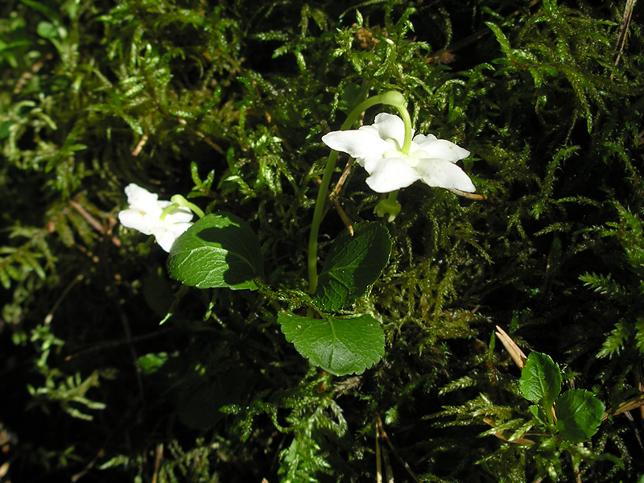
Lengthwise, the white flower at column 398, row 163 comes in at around 2.0 centimetres.
